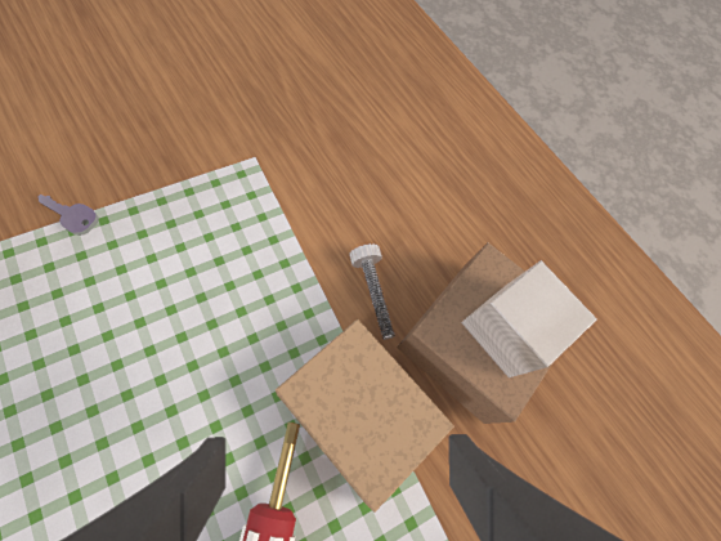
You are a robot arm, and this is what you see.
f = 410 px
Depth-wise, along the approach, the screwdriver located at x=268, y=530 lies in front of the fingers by 2 inches.
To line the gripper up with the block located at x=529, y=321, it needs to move 3 inches to the right.
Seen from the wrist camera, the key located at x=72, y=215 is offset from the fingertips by 6 inches to the left.
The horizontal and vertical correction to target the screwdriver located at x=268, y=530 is 1 inch to the left and 2 inches down.
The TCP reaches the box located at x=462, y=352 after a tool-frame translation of 3 inches to the right, 1 inch up and 3 inches forward.
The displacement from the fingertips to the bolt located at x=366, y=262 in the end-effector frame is 1 inch to the right, 3 inches up and 5 inches forward.
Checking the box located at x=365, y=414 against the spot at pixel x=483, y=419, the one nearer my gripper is the box located at x=365, y=414.
